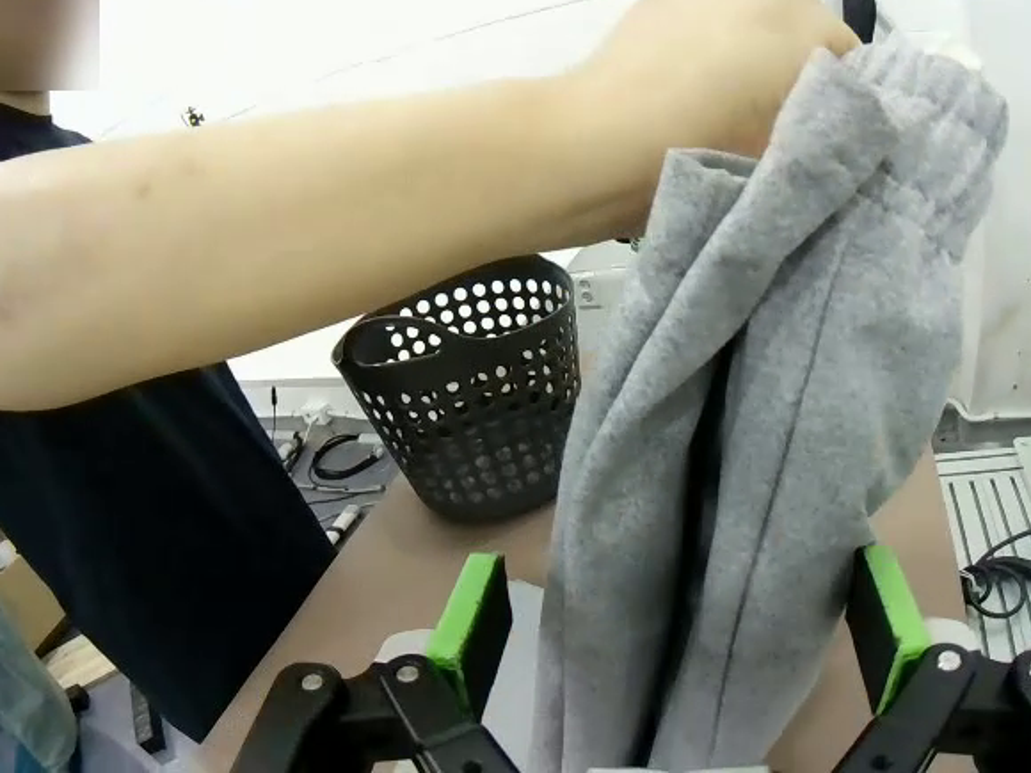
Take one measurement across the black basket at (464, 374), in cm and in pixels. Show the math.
True size ≈ 19.8 cm
Edge pixels: (382, 441), (576, 357)
Apparent size = sqrt((576 - 382)^2 + (441 - 357)^2) = 211 px
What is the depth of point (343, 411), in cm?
265.6
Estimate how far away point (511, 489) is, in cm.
60.8
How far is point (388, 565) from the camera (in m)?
0.590
